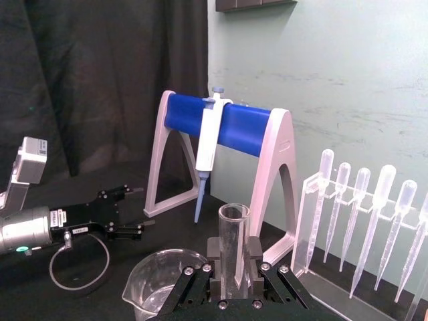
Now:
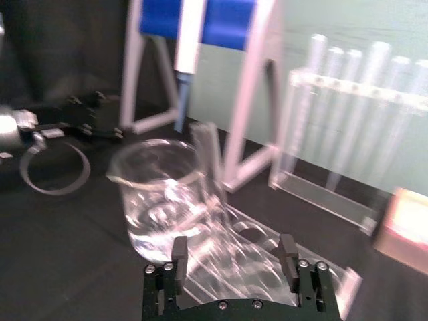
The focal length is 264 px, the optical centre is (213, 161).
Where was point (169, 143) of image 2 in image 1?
[184, 251]
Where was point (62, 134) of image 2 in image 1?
[87, 230]
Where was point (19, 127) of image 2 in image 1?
[50, 227]
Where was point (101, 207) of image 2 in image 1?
[118, 302]
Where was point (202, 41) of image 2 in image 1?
[220, 143]
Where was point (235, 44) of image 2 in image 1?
[250, 150]
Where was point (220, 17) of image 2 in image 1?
[237, 124]
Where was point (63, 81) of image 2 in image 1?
[97, 155]
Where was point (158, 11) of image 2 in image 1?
[183, 111]
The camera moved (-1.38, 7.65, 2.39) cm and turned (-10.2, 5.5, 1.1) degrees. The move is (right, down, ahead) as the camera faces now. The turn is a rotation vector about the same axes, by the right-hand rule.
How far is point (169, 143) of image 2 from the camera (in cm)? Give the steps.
In image 1: (184, 251)
Lens distortion: small
Corrected for the turn = (184, 251) rotated by (10.2, -5.5, -1.1) degrees = (161, 203)
Disparity in y = 203 - 143 = 60 px
Pixels from centre = 203 - 161 = 42 px
Depth = (focal length · move down - pixels from centre · move ahead) / disparity = (264 · 7.65 - 42 · 2.39) / 60 = (2019.6 - 100.38) / 60 = 1919.22 / 60 = 32.0 cm
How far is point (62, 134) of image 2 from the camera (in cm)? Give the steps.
In image 1: (87, 230)
Lens distortion: small
Corrected for the turn = (87, 230) rotated by (10.2, -5.5, -1.1) degrees = (60, 186)
Disparity in y = 186 - 134 = 52 px
Pixels from centre = 186 - 161 = 25 px
Depth = (focal length · move down - pixels from centre · move ahead) / disparity = (264 · 7.65 - 25 · 2.39) / 52 = (2019.6 - 59.75) / 52 = 1959.85 / 52 = 37.7 cm
